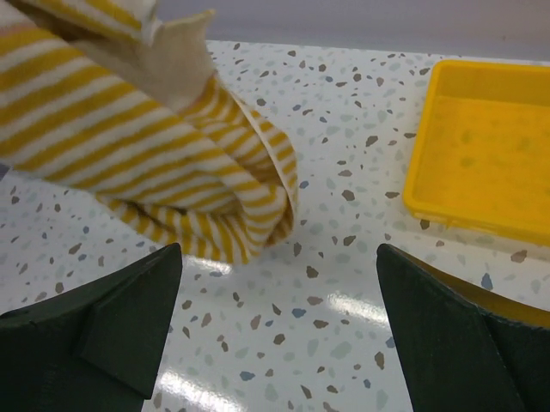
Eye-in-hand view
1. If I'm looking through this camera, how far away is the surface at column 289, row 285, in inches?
18.4 inches
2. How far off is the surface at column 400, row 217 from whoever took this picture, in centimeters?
47.2 centimeters
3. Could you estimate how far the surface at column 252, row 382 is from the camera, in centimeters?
42.5 centimeters
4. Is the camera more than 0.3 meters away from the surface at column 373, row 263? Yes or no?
Yes
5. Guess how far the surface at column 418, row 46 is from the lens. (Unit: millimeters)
598 millimeters
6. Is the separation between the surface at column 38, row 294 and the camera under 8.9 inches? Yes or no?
No
